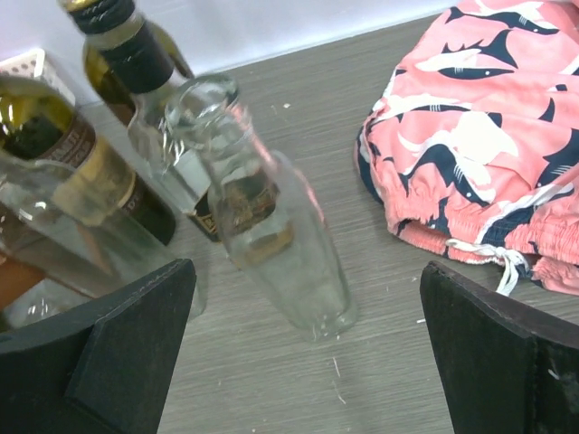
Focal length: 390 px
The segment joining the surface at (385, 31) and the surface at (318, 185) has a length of 26.8 cm.
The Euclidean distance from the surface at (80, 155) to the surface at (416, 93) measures 34.2 cm.
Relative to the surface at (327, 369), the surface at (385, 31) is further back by 20.6 cm.
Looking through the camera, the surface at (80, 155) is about 32.2 cm away.
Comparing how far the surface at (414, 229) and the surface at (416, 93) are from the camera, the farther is the surface at (416, 93).
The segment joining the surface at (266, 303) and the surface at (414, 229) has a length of 15.7 cm.
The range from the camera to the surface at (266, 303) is 37.8 cm.
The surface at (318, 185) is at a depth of 43.3 cm.
